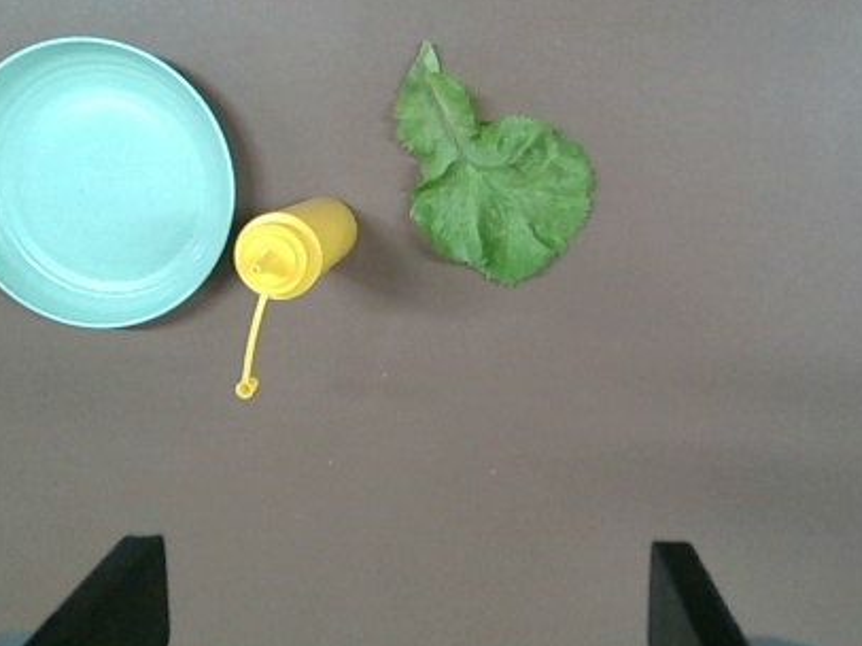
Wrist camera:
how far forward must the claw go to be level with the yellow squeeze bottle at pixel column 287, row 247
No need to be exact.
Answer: about 27 cm
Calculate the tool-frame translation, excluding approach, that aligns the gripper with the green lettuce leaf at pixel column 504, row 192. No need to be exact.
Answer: right: 4 cm, up: 6 cm
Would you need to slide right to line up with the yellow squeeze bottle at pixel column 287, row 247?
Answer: no
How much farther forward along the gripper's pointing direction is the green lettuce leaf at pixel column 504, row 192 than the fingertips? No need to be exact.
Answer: about 41 cm
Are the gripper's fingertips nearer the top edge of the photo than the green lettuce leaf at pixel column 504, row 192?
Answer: no
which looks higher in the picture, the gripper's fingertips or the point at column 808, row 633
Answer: the gripper's fingertips
